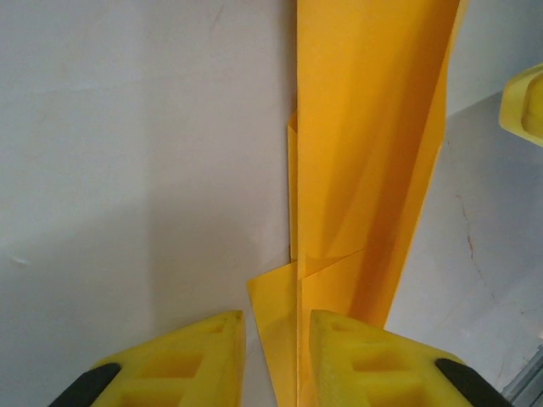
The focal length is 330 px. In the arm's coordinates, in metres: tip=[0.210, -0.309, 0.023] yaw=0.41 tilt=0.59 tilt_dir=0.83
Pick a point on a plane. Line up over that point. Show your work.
Plane: pixel (365, 170)
Spot straight below the gripper: (267, 317)
Error right in the image: about 0.035 m
Error up in the image: about 0.041 m
Image right, in the arm's axes = (cos(yaw), sin(yaw)) = (cos(0.41), sin(0.41)) = (0.917, 0.399)
Image up, in the arm's axes = (-sin(yaw), cos(yaw)) = (-0.399, 0.917)
Move = error right * image right + error up * image up = 0.035 * (0.917, 0.399) + 0.041 * (-0.399, 0.917) = (0.016, 0.052) m
New position = tip + move = (0.210, -0.309) + (0.016, 0.052) = (0.226, -0.257) m
Distance to move = sqrt(0.016^2 + 0.052^2) = 0.054 m
Lined up to begin with (within 0.02 m)? 0.054 >= 0.02, so no
